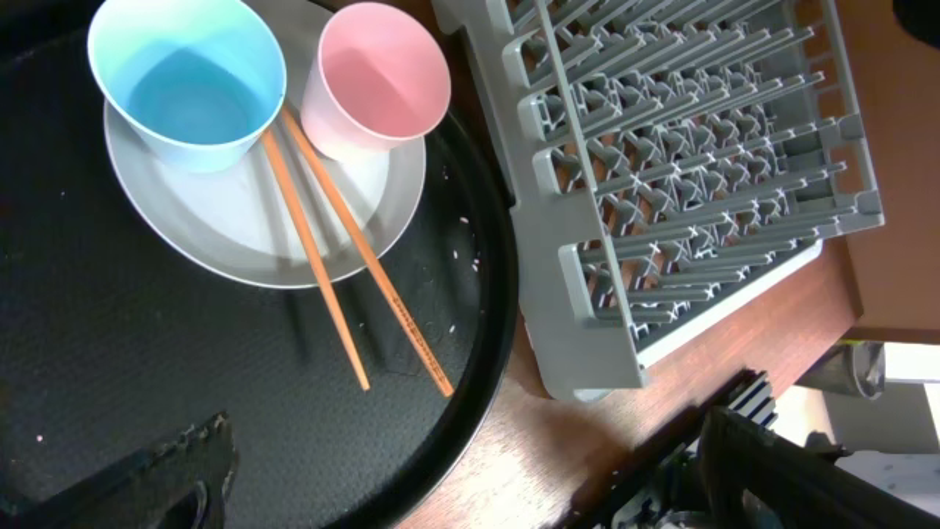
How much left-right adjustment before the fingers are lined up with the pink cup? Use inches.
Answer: left: 2.5
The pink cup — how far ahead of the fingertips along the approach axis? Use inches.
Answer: 10.4
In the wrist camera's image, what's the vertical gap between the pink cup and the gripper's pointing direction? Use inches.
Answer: up: 1.4
